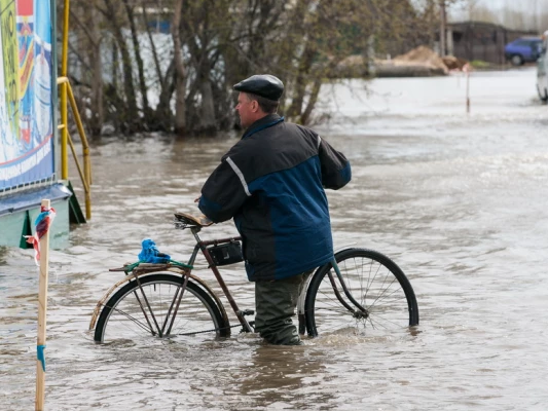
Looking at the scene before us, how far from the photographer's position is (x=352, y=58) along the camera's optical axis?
84.5 ft

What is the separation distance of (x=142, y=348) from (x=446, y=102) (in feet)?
102

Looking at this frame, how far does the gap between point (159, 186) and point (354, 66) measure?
31.8 ft

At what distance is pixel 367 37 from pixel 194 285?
18883 mm

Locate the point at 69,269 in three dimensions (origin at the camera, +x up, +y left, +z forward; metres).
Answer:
(-0.51, 1.61, 10.23)

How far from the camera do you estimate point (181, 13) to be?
25.0 metres

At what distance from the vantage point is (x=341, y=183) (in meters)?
7.09

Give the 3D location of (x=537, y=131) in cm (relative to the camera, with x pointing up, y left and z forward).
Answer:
(146, -516, 2530)

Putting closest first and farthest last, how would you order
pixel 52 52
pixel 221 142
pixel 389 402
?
pixel 389 402, pixel 52 52, pixel 221 142

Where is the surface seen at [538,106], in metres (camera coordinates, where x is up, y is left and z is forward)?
(2.61, -6.95, 33.97)

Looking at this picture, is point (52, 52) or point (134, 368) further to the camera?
point (52, 52)

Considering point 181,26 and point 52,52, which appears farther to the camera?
point 181,26

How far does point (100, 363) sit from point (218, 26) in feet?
61.8

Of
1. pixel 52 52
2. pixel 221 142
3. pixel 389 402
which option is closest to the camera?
pixel 389 402

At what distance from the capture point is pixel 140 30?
26018 mm

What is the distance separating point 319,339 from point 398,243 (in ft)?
14.2

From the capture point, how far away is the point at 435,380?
6432 mm

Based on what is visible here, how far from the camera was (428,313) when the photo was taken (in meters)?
8.27

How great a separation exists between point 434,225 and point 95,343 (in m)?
5.90

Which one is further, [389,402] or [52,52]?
[52,52]

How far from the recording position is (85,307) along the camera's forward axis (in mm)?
8590

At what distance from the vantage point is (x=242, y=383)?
21.0 feet

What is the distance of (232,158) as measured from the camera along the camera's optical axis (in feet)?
22.0
